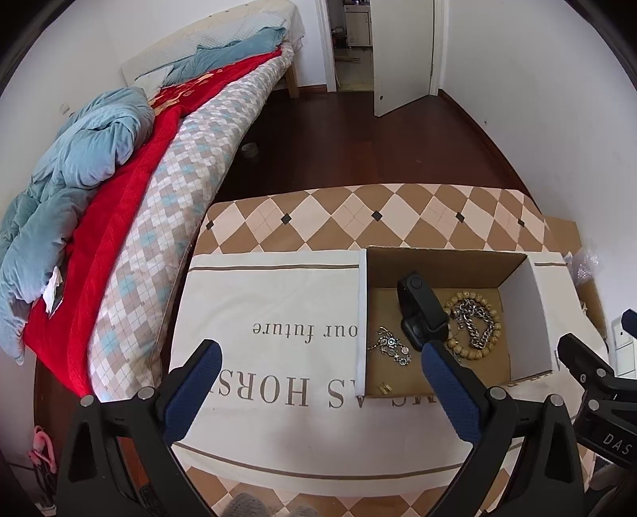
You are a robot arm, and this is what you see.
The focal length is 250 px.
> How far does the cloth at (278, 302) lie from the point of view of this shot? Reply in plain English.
The estimated depth of the cloth at (278, 302) from the camera is 267 mm.
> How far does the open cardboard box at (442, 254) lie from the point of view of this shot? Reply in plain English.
The estimated depth of the open cardboard box at (442, 254) from the camera is 201 mm.
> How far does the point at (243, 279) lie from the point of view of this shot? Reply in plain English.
The estimated depth of the point at (243, 279) from the camera is 287 mm.
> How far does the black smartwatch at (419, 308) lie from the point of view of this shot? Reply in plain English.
The estimated depth of the black smartwatch at (419, 308) from the camera is 194 mm.
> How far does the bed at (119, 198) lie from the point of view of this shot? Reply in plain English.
The estimated depth of the bed at (119, 198) from the camera is 348 mm.
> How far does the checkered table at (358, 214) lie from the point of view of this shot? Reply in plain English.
The estimated depth of the checkered table at (358, 214) from the camera is 317 mm.
